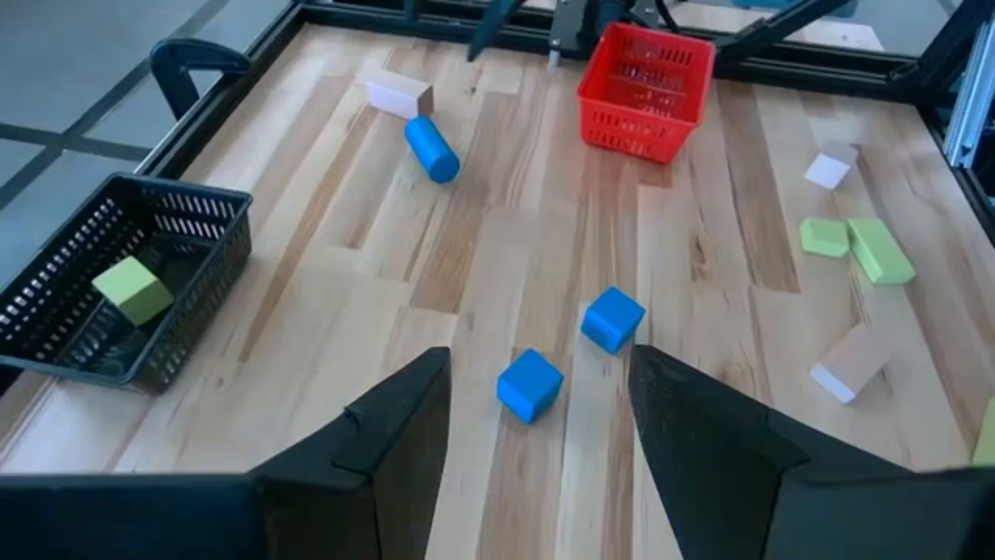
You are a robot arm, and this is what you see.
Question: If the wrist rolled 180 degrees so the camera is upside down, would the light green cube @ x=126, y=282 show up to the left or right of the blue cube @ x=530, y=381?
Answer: right

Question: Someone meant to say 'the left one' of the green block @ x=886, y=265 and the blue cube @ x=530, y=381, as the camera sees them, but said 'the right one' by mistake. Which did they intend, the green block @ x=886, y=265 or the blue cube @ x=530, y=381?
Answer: the blue cube

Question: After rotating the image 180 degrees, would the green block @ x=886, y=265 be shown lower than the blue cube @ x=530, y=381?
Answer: yes

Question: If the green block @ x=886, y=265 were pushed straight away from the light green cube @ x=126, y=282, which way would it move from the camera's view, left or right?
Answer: right

